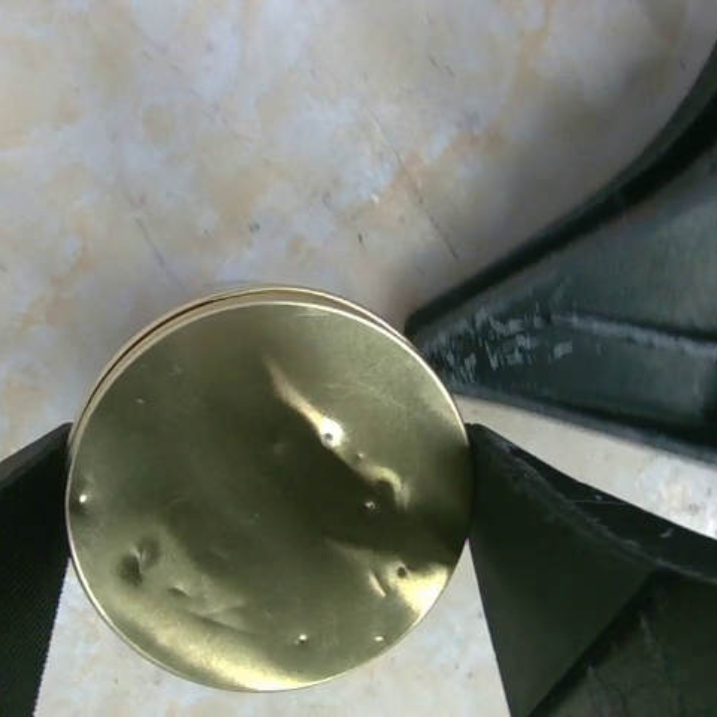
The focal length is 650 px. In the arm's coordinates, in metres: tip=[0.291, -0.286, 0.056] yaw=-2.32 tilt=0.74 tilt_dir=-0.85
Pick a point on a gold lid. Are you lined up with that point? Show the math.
Gold lid: pixel (272, 469)
Where the gripper would land if lowered straight down: (271, 442)
Error right in the picture ≈ -0.002 m
Error up in the picture ≈ 0.001 m
Picture right, in the arm's axes = (cos(yaw), sin(yaw)) = (cos(-2.32), sin(-2.32)) = (-0.681, -0.732)
Picture up, in the arm's axes = (-sin(yaw), cos(yaw)) = (0.732, -0.681)
Move = error right * picture right + error up * picture up = -0.002 * (-0.681, -0.732) + 0.001 * (0.732, -0.681) = (0.002, 0.001) m
Goal = tip + move = (0.291, -0.286) + (0.002, 0.001) = (0.293, -0.285) m
Distance to move = sqrt(0.002^2 + 0.001^2) = 0.002 m
Lined up (within 0.02 m)? 0.002 < 0.02, so yes
